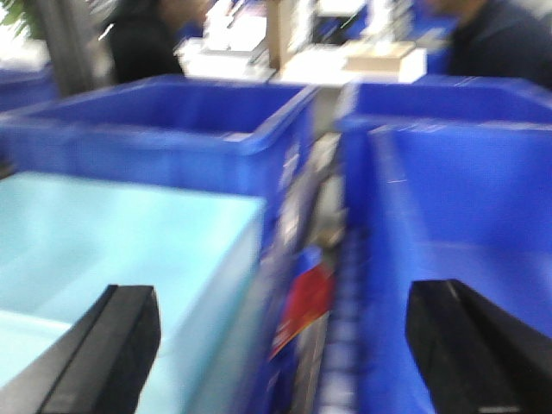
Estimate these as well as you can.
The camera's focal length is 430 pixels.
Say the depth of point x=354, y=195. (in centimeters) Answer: 64.0
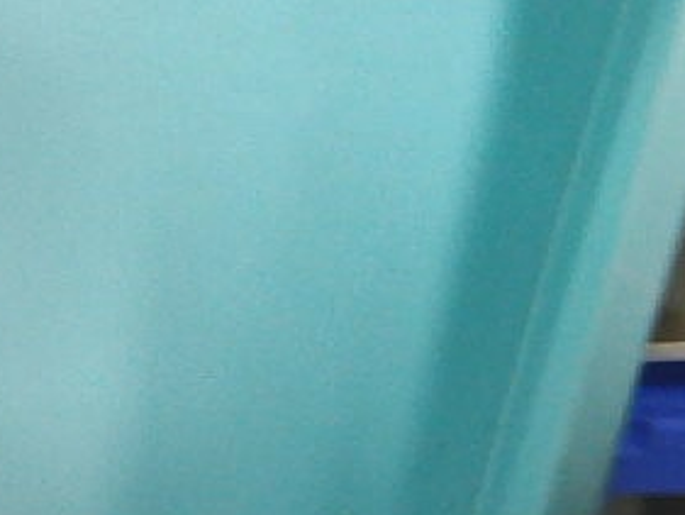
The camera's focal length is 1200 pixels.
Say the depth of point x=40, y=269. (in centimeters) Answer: 17.2
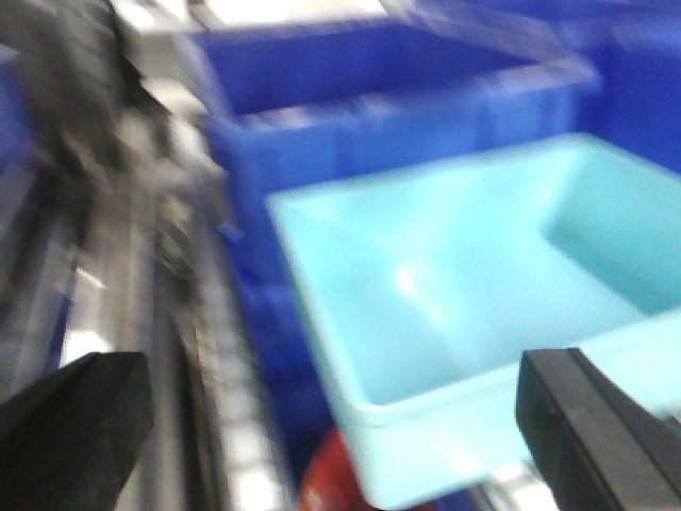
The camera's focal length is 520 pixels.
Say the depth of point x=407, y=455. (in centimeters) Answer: 28.7
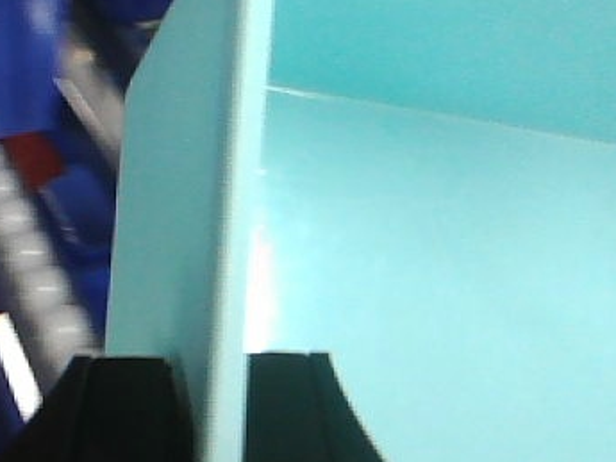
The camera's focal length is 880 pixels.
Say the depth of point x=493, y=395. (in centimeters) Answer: 20.7
